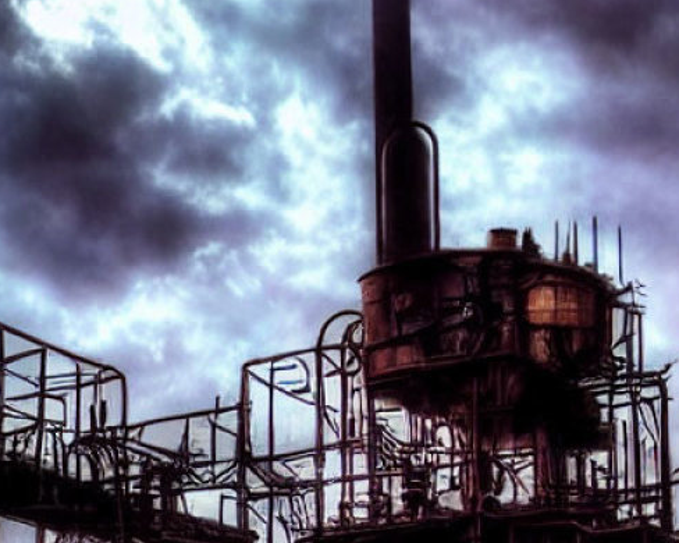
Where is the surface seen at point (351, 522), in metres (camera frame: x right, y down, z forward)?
(0.20, 4.34, 27.60)

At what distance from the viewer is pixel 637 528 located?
26.4 meters

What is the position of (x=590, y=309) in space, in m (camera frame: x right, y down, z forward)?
(4.39, 0.67, 28.12)

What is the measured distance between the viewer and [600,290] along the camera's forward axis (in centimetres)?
2853

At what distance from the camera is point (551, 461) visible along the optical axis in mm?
28849

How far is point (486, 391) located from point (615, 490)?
2781 mm

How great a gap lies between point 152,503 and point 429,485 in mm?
6303

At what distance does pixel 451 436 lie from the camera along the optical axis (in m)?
28.3

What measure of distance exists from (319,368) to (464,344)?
12.0 ft

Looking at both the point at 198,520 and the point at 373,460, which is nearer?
the point at 373,460

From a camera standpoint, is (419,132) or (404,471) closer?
(404,471)

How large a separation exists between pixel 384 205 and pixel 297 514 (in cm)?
650

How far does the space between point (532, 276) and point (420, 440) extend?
4084mm

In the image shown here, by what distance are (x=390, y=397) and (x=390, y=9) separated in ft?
34.1

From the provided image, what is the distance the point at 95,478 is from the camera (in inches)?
1208

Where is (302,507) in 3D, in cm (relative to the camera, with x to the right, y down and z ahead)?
(-74, 473, 3207)

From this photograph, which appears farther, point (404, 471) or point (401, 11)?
point (401, 11)

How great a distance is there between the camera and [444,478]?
95.2ft

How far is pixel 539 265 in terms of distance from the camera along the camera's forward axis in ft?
91.3

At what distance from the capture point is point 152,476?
30935 millimetres

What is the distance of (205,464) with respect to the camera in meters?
31.2
